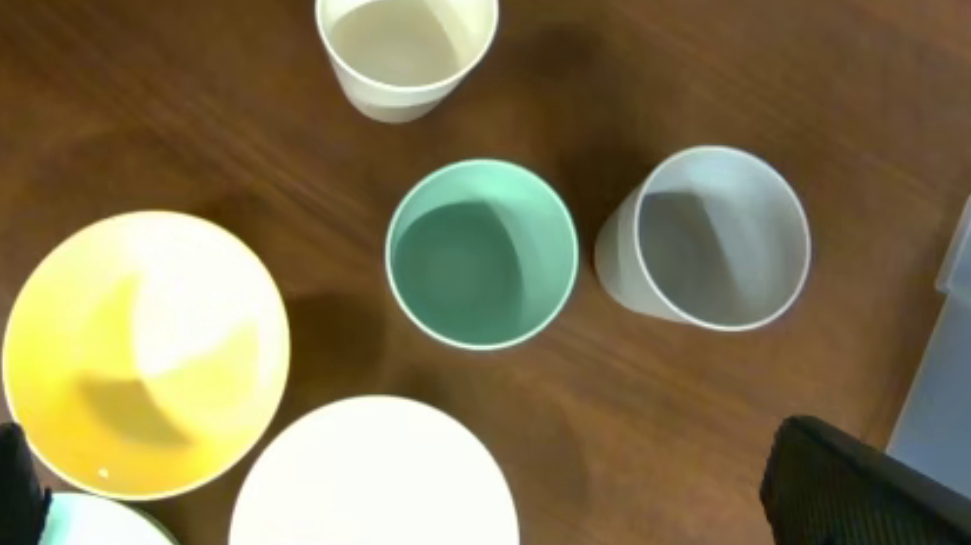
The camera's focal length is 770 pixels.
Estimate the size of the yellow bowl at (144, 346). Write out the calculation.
Actual size ≈ 12.2 cm
Edges: (145, 212), (145, 499)
Size in pixels = 499 - 212 = 287 px
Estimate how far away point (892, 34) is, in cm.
43.7
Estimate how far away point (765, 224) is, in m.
0.34
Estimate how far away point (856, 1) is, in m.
0.44
